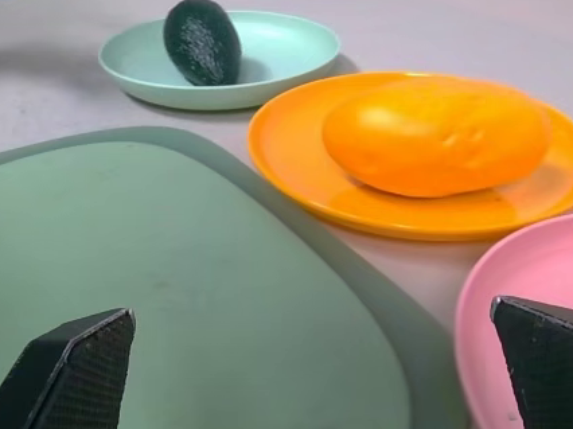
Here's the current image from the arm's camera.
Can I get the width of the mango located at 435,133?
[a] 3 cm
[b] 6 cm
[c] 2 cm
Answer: [b] 6 cm
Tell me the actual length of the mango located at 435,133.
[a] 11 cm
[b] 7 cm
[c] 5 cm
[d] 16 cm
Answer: [a] 11 cm
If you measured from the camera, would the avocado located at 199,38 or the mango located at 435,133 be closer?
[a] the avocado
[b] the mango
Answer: [b] the mango
